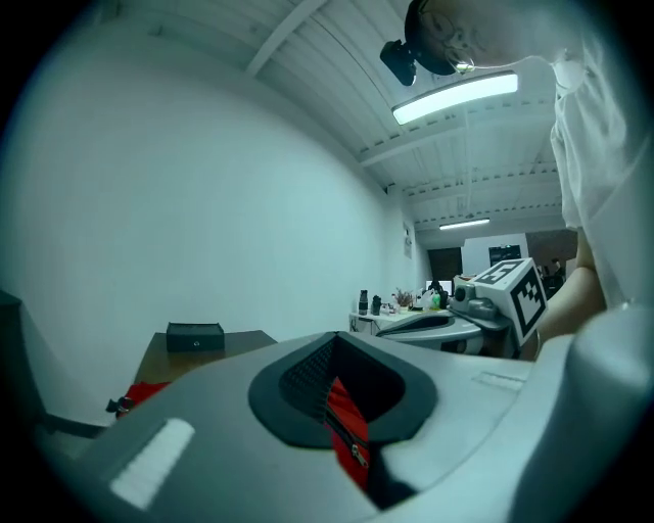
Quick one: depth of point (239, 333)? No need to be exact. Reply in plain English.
Judging by eye, point (239, 333) is 0.8 m from the camera.
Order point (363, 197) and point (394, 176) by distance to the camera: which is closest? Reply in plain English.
Measured from the camera, the closer of point (363, 197) and point (394, 176) is point (363, 197).
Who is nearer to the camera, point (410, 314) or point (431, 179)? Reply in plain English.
In the comparison between point (410, 314) and point (431, 179), the closer to the camera is point (410, 314).
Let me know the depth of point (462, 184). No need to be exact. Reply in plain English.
Point (462, 184) is at a depth of 2.3 m.
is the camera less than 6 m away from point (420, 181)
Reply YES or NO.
YES
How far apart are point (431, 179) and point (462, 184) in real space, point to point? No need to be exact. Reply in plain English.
From point (431, 179) to point (462, 184) it is 0.7 m.
